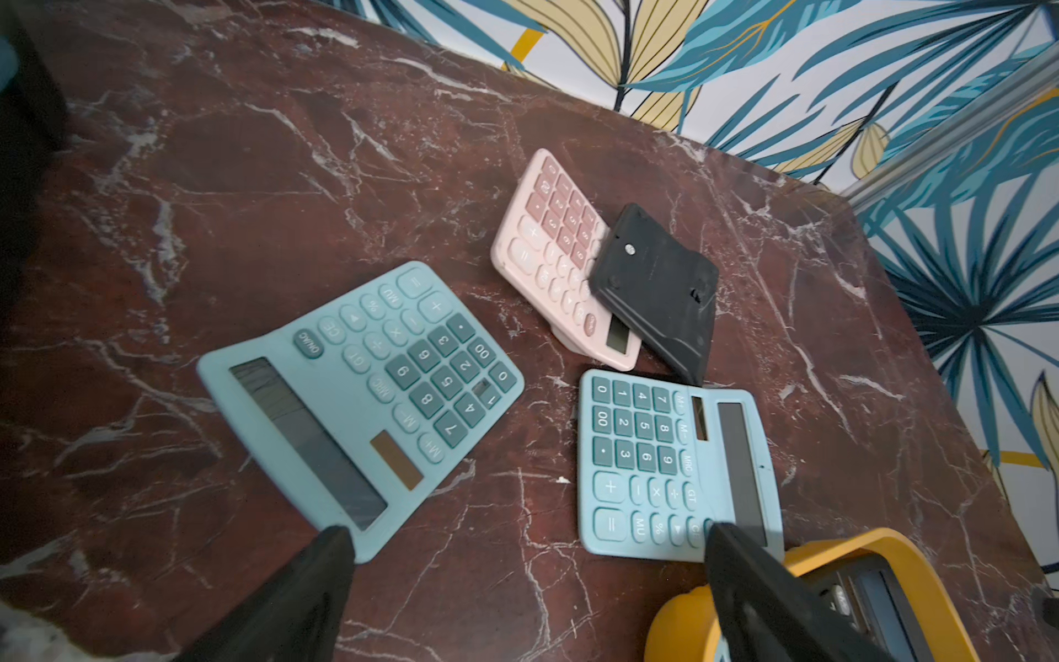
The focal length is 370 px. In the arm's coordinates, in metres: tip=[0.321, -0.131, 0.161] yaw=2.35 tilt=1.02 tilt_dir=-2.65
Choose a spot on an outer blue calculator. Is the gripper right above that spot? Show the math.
Outer blue calculator: at (358, 398)
Going straight down, the gripper lands at: (422, 541)
Error right in the picture ~ -0.048 m
Error up in the picture ~ 0.066 m
Picture right, in the arm's axes = (cos(yaw), sin(yaw)) = (cos(2.35), sin(2.35)) = (-0.703, 0.711)
Picture up, in the arm's axes = (-sin(yaw), cos(yaw)) = (-0.711, -0.703)
Move = error right * picture right + error up * picture up = -0.048 * (-0.703, 0.711) + 0.066 * (-0.711, -0.703) = (-0.013, -0.081) m
Target = tip + move = (0.321, -0.131) + (-0.013, -0.081) = (0.308, -0.212) m
Distance to move = sqrt((-0.013)**2 + (-0.081)**2) = 0.082 m
Lined up (within 0.02 m)? 0.082 >= 0.02, so no
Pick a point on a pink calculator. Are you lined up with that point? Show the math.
Pink calculator: at (553, 233)
Going straight down, the gripper lands at: (422, 541)
Error right in the picture ~ 0.061 m
Error up in the picture ~ 0.190 m
Picture right, in the arm's axes = (cos(yaw), sin(yaw)) = (cos(2.35), sin(2.35)) = (-0.703, 0.711)
Picture up, in the arm's axes = (-sin(yaw), cos(yaw)) = (-0.711, -0.703)
Move = error right * picture right + error up * picture up = 0.061 * (-0.703, 0.711) + 0.190 * (-0.711, -0.703) = (-0.178, -0.090) m
Target = tip + move = (0.321, -0.131) + (-0.178, -0.090) = (0.143, -0.221) m
Distance to move = sqrt((-0.178)**2 + (-0.090)**2) = 0.199 m
Lined up (within 0.02 m)? 0.199 >= 0.02, so no
